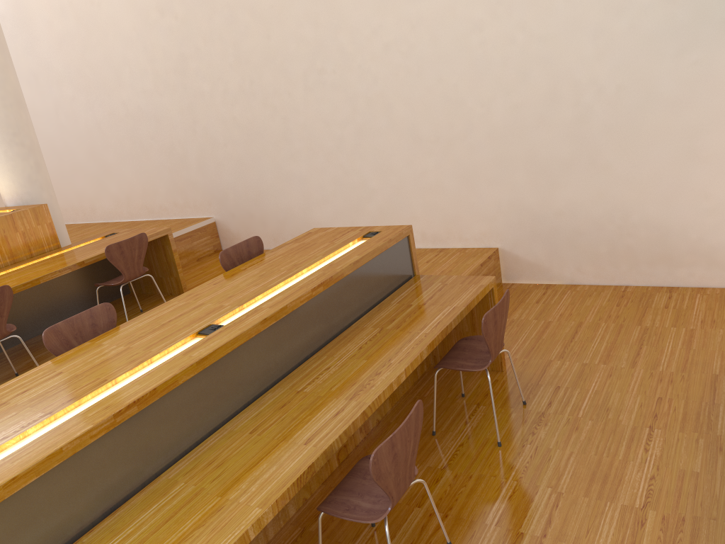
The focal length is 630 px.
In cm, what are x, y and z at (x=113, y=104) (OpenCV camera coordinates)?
(-277, -186, 699)

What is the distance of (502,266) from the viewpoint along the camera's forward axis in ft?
17.2

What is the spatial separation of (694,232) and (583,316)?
99 cm

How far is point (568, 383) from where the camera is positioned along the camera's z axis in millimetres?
3561

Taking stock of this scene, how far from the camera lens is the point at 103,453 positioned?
2099 mm

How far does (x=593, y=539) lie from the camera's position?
2.43 m

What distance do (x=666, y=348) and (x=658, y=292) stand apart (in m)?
0.92

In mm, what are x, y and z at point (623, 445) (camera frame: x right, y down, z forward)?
(1223, 815, 2944)

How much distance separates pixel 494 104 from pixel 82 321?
3335 mm

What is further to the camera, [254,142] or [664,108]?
[254,142]

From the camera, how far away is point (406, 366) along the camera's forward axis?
2.77 m

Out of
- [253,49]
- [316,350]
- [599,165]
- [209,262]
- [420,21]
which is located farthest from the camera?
[209,262]

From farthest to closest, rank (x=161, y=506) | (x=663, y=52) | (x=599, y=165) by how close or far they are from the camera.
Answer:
(x=599, y=165) → (x=663, y=52) → (x=161, y=506)

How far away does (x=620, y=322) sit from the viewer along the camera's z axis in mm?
4183

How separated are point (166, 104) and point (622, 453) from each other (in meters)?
5.55

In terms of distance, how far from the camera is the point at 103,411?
2.14 metres

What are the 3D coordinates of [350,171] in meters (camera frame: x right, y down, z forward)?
(-0.11, -0.91, 5.70)

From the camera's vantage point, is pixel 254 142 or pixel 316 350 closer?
pixel 316 350

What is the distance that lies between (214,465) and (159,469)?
204 mm

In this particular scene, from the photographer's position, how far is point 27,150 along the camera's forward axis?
5.49 meters

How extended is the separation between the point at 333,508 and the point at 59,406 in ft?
3.44

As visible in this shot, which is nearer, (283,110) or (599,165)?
(599,165)

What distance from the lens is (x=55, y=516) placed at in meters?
1.96
